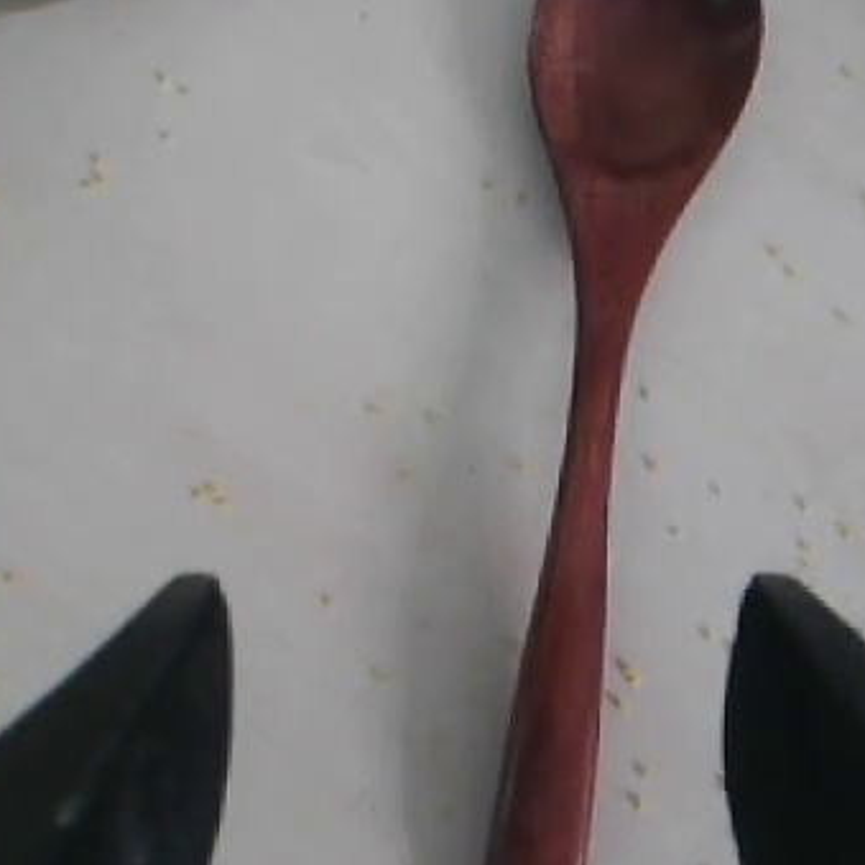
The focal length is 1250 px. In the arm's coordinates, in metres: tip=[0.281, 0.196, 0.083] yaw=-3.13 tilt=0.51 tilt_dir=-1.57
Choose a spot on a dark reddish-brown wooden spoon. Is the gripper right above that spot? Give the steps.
Dark reddish-brown wooden spoon: pixel (646, 24)
Spot straight below the gripper: (471, 603)
Error right in the image: about 0.029 m
Error up in the image: about 0.102 m
Image right, in the arm's axes = (cos(yaw), sin(yaw)) = (cos(-3.13), sin(-3.13)) = (-1.000, -0.012)
Image up, in the arm's axes = (-sin(yaw), cos(yaw)) = (0.012, -1.000)
Move = error right * image right + error up * image up = 0.029 * (-1.000, -0.012) + 0.102 * (0.012, -1.000) = (-0.028, -0.102) m
Target = tip + move = (0.281, 0.196) + (-0.028, -0.102) = (0.253, 0.094) m
Length of the move = sqrt((-0.028)^2 + (-0.102)^2) = 0.106 m
Lined up (within 0.02 m)? 0.106 >= 0.02, so no
